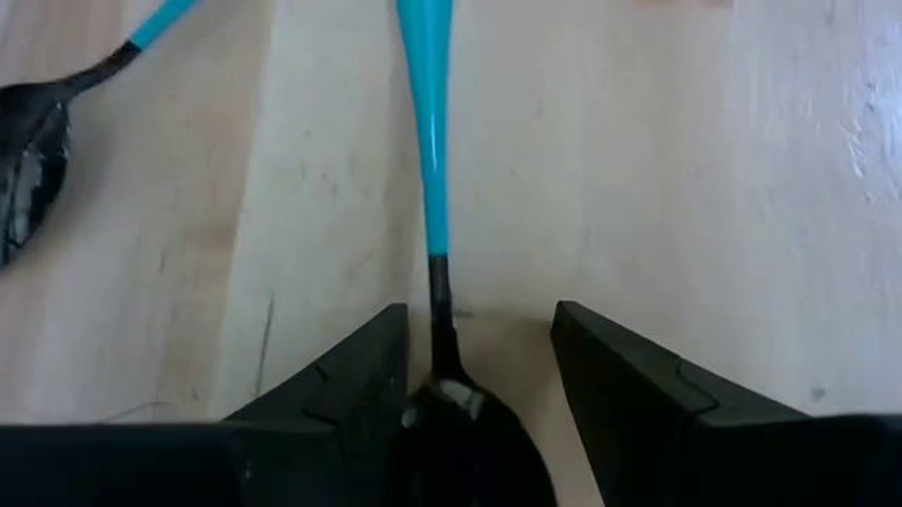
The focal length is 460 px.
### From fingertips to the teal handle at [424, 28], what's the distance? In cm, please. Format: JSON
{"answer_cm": 8.0}

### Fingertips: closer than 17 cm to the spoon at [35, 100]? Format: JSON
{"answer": true}

